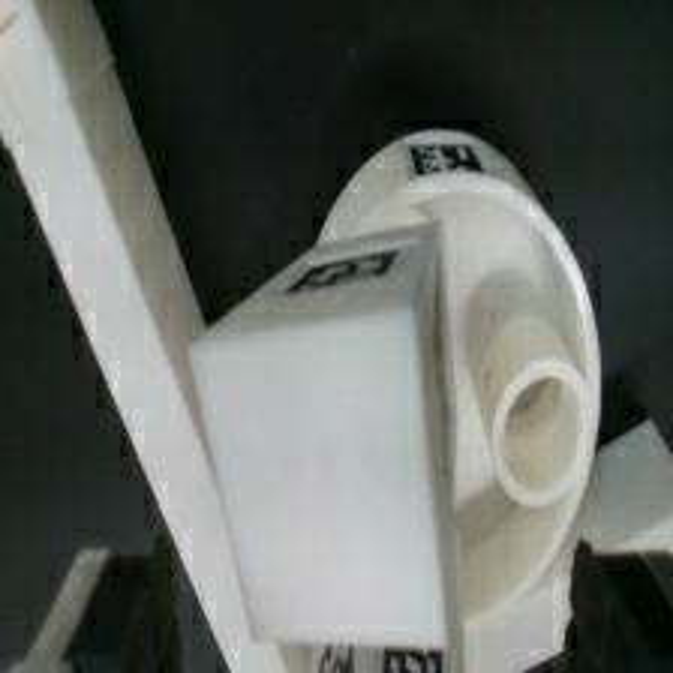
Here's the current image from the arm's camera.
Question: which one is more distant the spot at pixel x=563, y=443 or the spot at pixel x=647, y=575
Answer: The spot at pixel x=563, y=443

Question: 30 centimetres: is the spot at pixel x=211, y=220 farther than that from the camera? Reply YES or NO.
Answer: NO

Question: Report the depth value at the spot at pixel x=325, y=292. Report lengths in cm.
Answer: Approximately 7.9 centimetres

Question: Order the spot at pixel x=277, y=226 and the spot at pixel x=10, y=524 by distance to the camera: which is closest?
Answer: The spot at pixel x=277, y=226

